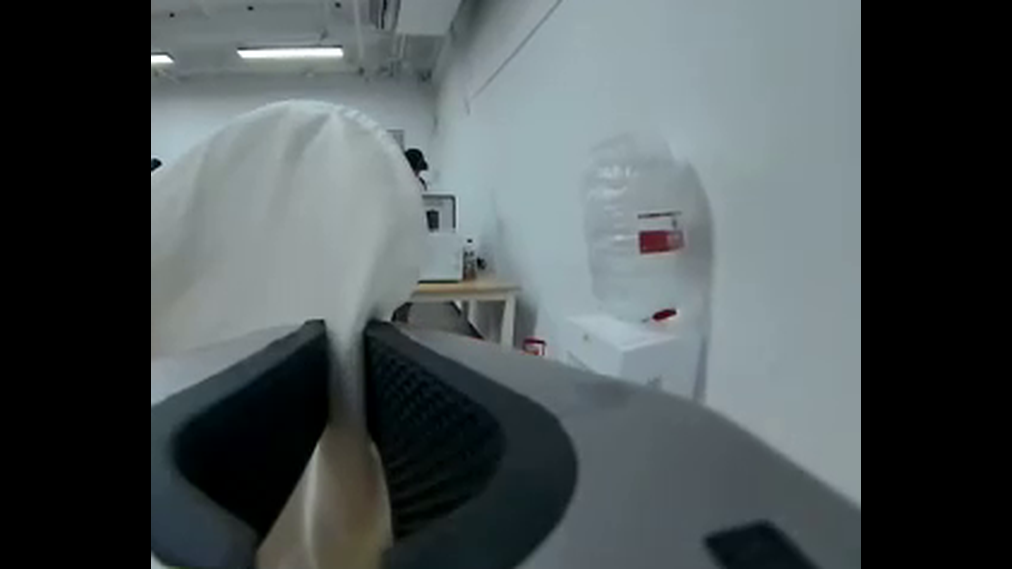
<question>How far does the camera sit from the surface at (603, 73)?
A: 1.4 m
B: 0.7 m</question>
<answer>A</answer>
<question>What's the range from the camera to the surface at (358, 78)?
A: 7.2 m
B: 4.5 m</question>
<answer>B</answer>
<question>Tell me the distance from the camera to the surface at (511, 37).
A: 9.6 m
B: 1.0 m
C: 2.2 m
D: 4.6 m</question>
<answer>C</answer>
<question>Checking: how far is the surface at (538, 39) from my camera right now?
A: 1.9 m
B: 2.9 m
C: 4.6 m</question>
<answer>A</answer>
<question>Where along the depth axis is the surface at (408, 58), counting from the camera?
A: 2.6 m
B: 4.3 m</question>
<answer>B</answer>
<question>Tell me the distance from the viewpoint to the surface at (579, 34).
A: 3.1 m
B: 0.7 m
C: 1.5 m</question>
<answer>C</answer>
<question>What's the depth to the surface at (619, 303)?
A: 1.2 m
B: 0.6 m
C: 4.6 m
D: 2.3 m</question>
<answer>A</answer>
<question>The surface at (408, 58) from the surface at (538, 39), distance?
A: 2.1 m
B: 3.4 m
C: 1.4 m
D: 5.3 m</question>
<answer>B</answer>
